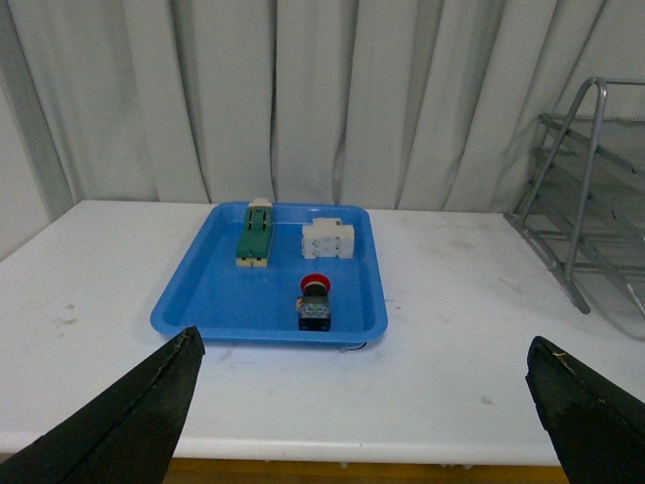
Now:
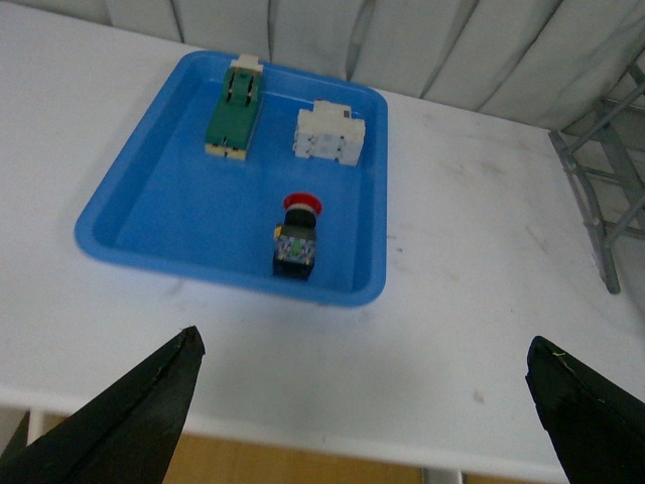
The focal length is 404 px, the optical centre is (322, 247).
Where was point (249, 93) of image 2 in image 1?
[264, 221]
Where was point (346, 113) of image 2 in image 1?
[337, 222]
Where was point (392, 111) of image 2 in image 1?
[374, 219]
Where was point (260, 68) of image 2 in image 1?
[270, 204]
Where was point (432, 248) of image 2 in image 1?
[424, 303]
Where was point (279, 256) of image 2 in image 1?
[303, 316]
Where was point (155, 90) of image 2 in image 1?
[194, 234]
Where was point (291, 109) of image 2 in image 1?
[297, 230]
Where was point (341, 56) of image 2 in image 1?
[327, 189]
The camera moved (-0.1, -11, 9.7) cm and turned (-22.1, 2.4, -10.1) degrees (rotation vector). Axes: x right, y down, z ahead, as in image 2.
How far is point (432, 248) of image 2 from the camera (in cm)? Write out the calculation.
Same point in image 1: (424, 303)
Lens distortion: small
Without the rotation = (424, 303) rotated by (22.1, -2.4, 10.1) degrees = (410, 162)
Parallax in y = 162 - 248 = -86 px
Pixels from centre = 162 - 247 = -85 px
Depth = (focal length * move down - pixels from centre * move ahead) / parallax = (404 * (-11) - (-85) * 9.7) / (-86) = (-4444 - (-824.5)) / (-86) = -3619.5 / (-86) = 42.1 cm
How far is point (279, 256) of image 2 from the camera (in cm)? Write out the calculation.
Same point in image 1: (303, 316)
Lens distortion: small
Without the rotation = (303, 316) rotated by (22.1, -2.4, 10.1) degrees = (288, 153)
Parallax in y = 153 - 256 = -103 px
Pixels from centre = 153 - 247 = -94 px
Depth = (focal length * move down - pixels from centre * move ahead) / parallax = (404 * (-11) - (-94) * 9.7) / (-103) = (-4444 - (-911.8)) / (-103) = -3532.2 / (-103) = 34.3 cm
